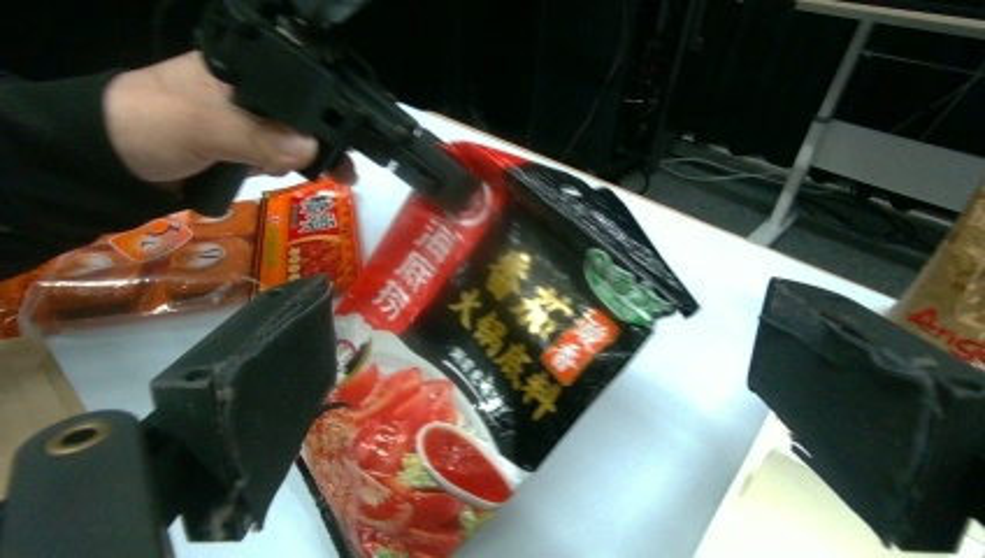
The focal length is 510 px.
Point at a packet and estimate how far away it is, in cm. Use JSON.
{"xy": [512, 296], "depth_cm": 23.1}
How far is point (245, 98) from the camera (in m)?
0.208
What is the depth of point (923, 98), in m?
1.489
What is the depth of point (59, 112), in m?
0.212
